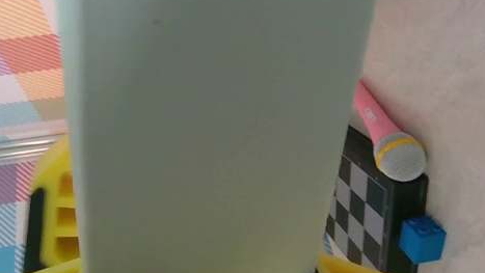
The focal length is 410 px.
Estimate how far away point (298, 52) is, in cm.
6.0
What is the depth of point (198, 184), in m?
0.06
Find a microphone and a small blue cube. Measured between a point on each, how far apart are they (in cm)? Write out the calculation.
Microphone: pixel (399, 154), depth ≈ 45.2 cm
Small blue cube: pixel (422, 235), depth ≈ 44.4 cm
Gap in the image plane ≈ 9.1 cm
Depth gap = 45.2 - 44.4 = 0.8 cm
Total distance = √(gap in the image plane² + depth gap²) = √(9.1² + 0.8²) = 9.1 cm
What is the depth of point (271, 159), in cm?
6.5
